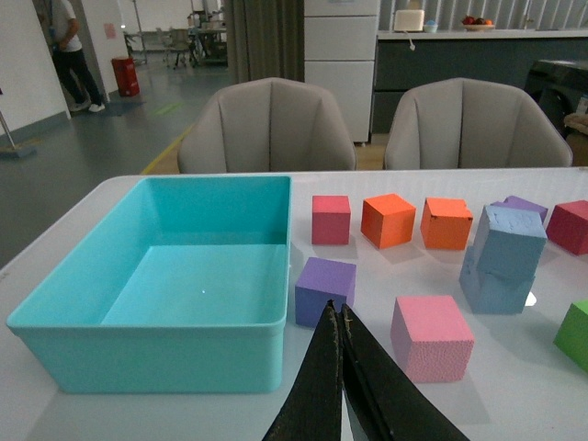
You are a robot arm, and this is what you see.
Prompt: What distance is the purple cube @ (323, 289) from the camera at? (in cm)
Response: Its depth is about 39.8 centimeters.

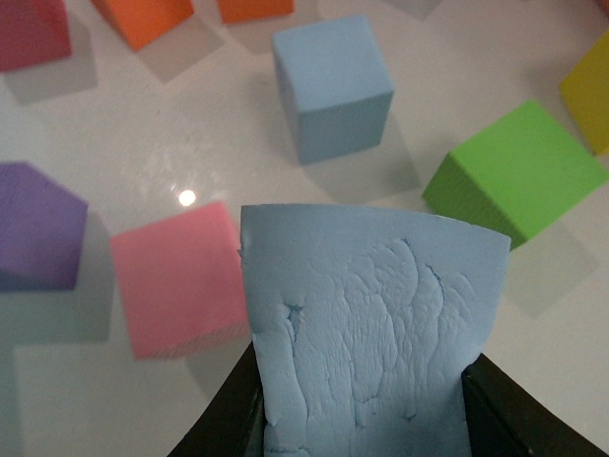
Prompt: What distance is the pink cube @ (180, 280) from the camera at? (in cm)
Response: Its depth is about 18.6 centimeters.

